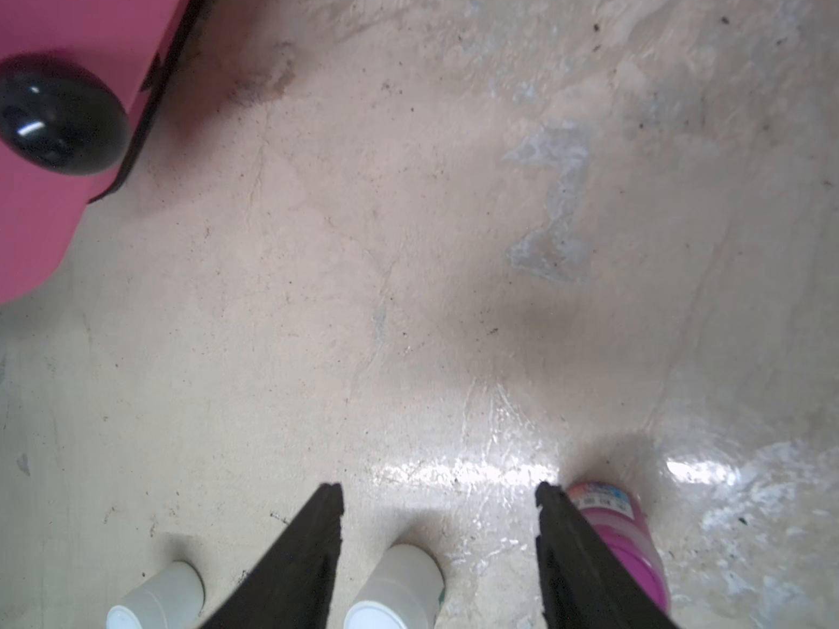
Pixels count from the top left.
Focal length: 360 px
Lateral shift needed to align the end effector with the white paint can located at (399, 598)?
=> 16 mm to the left
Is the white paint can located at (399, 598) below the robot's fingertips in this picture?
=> Yes
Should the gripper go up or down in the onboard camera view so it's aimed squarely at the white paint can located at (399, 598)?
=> Down
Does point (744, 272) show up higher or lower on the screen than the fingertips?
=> Higher
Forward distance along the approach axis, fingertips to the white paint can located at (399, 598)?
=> 18 mm
